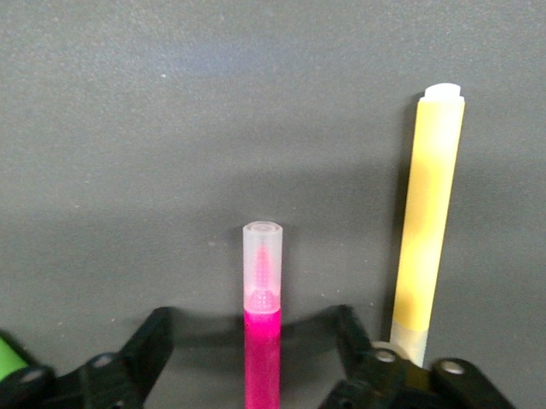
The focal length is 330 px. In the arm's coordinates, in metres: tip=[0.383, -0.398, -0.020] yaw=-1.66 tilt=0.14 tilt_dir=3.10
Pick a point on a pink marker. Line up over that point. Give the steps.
Pink marker: pixel (261, 327)
Where the gripper would land: (254, 333)
Offset right in the image ~ 0.004 m
Offset up in the image ~ 0.018 m
Image right, in the arm's axes = (cos(yaw), sin(yaw)) = (cos(-1.66), sin(-1.66)) = (-0.089, -0.996)
Image up, in the arm's axes = (-sin(yaw), cos(yaw)) = (0.996, -0.089)
Move = offset right * image right + offset up * image up = 0.004 * (-0.089, -0.996) + 0.018 * (0.996, -0.089) = (0.018, -0.006) m
New position = tip + move = (0.383, -0.398) + (0.018, -0.006) = (0.401, -0.404) m
Distance to move = sqrt(0.018**2 + (-0.006)**2) = 0.019 m
Lined up already (within 0.02 m)? 0.019 < 0.02, so yes
